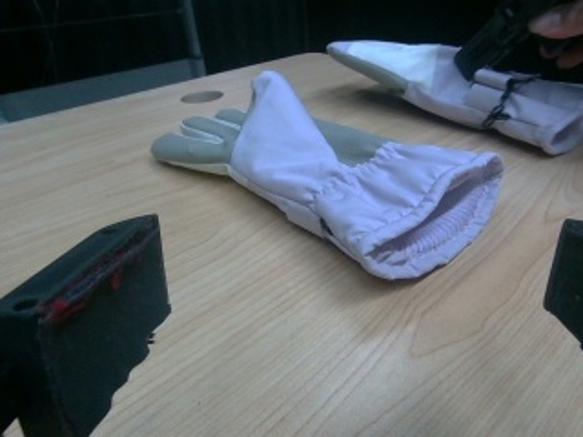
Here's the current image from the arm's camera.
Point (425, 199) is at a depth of 7.0 in.
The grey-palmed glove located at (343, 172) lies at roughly 8.4 in from the camera.
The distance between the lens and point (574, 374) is 5.4 in.
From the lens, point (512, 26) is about 10.6 in away.
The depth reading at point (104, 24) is 52.7 in.
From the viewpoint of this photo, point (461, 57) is 12.7 in away.
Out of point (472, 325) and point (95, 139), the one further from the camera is point (95, 139).
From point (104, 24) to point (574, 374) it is 61.5 in.
